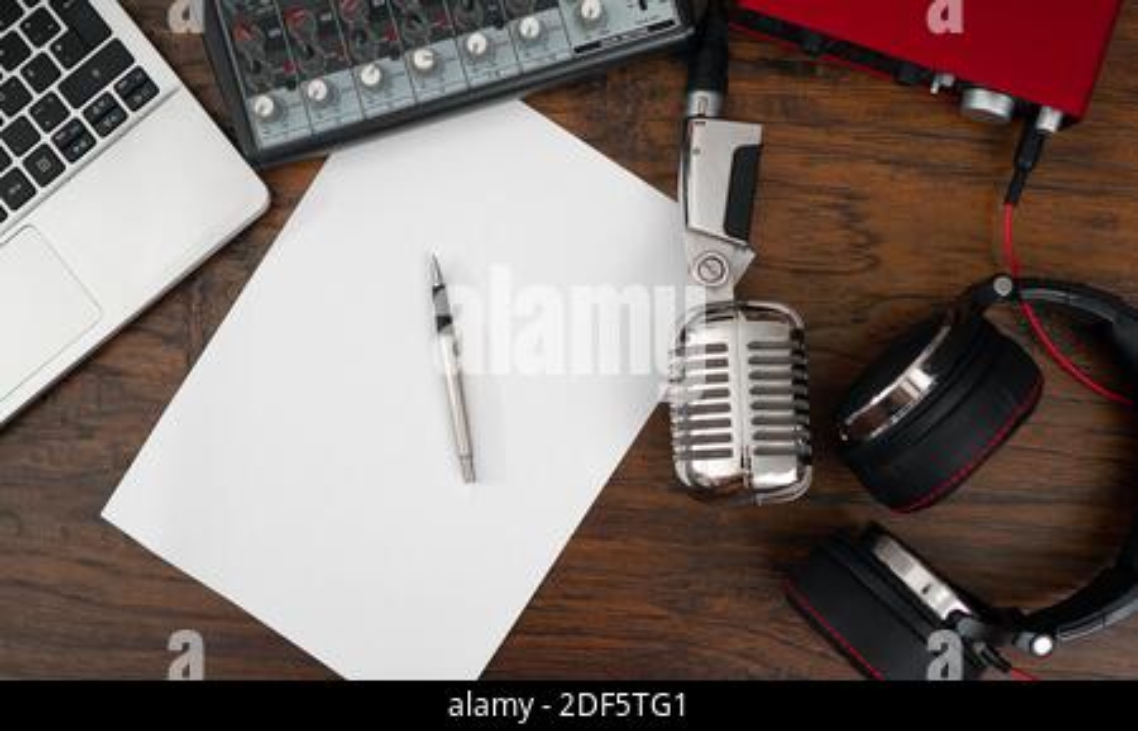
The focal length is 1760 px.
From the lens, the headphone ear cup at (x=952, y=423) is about 84.3 centimeters away.
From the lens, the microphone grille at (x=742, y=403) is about 84.5 centimeters away.
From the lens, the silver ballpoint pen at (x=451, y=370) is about 91.7 centimeters away.
